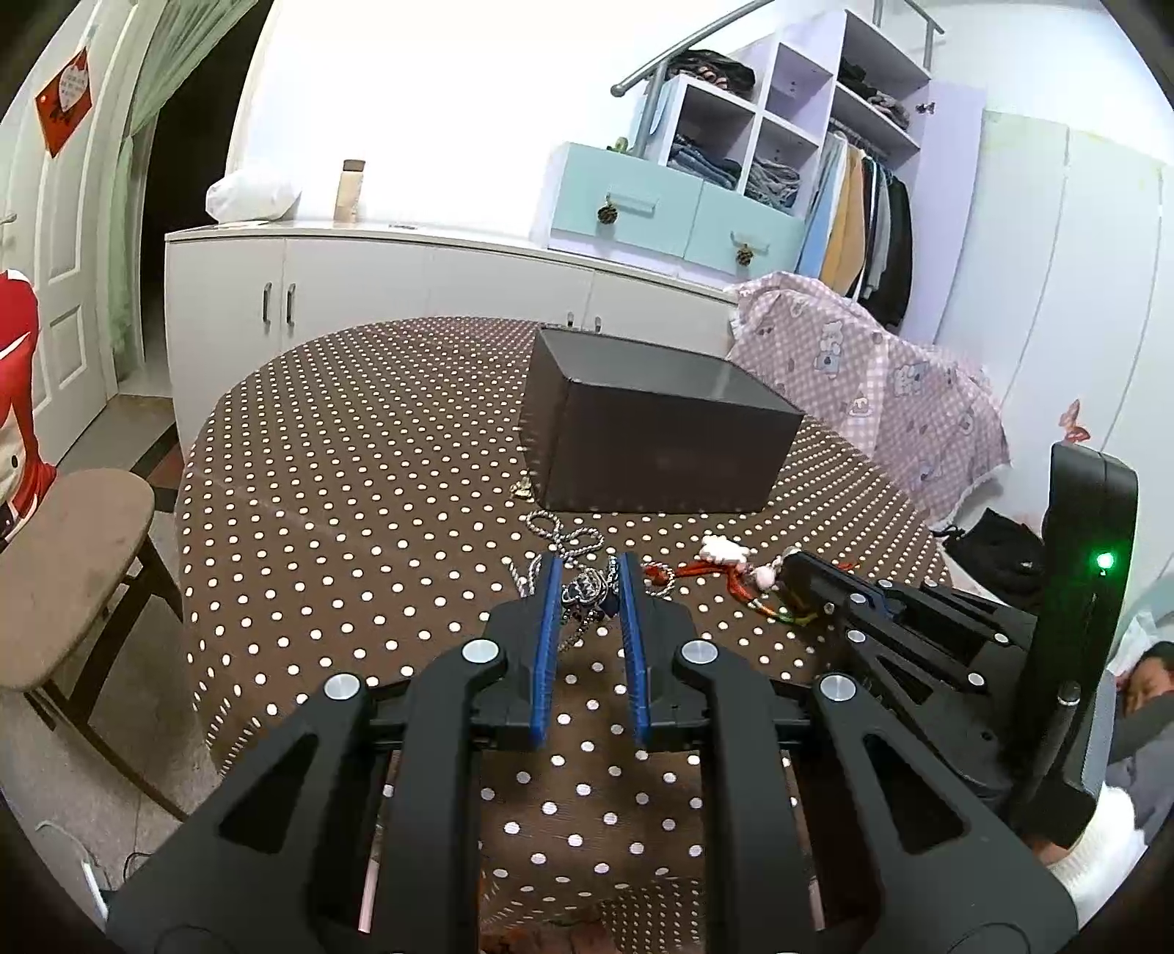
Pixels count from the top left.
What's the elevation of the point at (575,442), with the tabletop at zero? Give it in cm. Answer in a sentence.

Its height is 3.8 centimeters.

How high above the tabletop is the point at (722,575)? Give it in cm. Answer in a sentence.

Its height is 0.0 centimeters.

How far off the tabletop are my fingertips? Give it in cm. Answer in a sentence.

The drop is 3.7 centimeters.

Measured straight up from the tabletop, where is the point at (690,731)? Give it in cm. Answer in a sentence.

Its height is 6.3 centimeters.

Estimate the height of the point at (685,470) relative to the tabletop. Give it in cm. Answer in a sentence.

It's 2.8 centimeters up.

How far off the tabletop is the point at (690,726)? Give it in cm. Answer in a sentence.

It's 6.4 centimeters up.

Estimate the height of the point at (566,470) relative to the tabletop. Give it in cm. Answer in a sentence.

It's 2.4 centimeters up.

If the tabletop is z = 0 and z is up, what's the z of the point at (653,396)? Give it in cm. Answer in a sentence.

It's 6.4 centimeters up.

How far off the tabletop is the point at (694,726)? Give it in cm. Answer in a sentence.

Its height is 6.4 centimeters.

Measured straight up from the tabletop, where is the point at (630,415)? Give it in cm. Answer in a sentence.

Its height is 5.4 centimeters.

